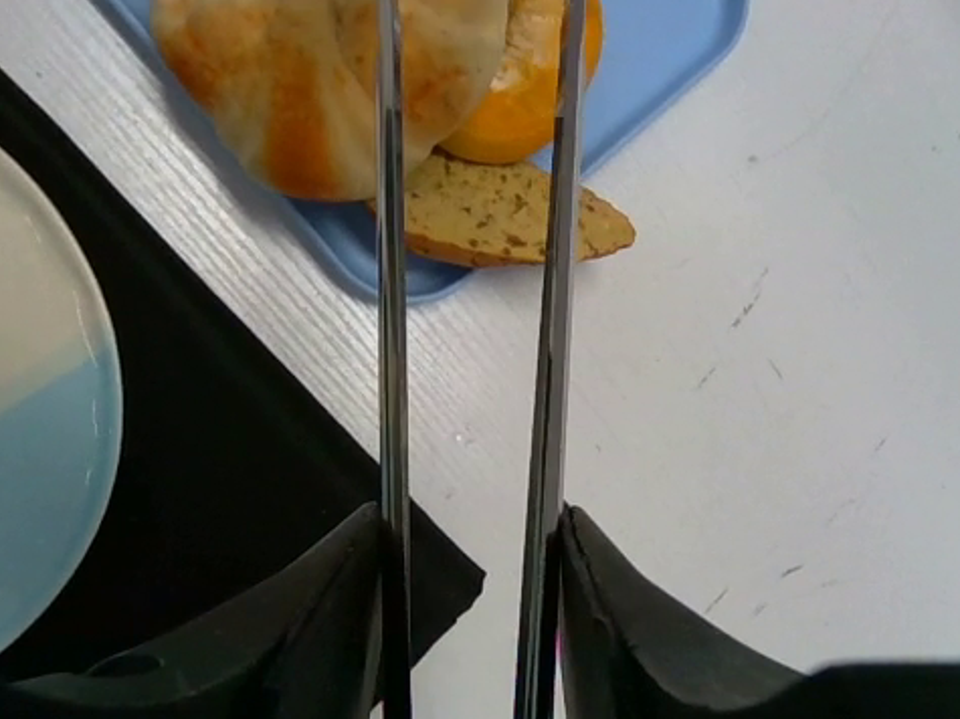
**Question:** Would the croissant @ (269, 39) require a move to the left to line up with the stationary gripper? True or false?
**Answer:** False

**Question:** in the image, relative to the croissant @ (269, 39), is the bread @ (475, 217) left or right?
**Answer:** Right

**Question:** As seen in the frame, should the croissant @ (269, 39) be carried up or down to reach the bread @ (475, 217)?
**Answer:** Down

